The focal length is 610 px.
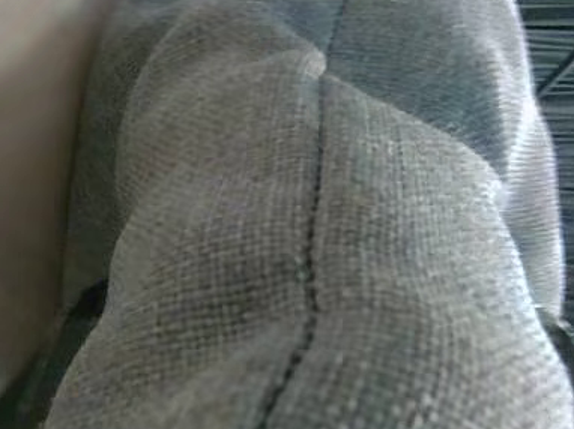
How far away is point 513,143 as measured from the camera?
0.095m

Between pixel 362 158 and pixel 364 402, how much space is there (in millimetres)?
26

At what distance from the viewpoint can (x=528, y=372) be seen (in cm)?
6.1

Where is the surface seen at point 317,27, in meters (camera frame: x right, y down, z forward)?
(0.004, -0.027, 0.091)

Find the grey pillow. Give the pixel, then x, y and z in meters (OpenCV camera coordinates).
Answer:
[322,245], at (0.003, 0.003, 0.061)

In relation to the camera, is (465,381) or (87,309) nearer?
(465,381)

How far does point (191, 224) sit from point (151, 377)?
0.63 inches

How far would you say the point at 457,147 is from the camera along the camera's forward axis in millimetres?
79

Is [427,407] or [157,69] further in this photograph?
[157,69]

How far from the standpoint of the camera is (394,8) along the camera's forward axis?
9.5cm

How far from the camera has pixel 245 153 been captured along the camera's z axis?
0.069m

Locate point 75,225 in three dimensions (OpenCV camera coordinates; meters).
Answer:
(-0.037, 0.002, 0.108)

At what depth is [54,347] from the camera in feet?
0.243

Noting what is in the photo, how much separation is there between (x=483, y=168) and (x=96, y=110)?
65 millimetres

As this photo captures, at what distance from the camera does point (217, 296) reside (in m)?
0.060

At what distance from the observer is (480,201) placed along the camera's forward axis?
7.1 cm

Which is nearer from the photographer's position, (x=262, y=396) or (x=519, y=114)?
(x=262, y=396)
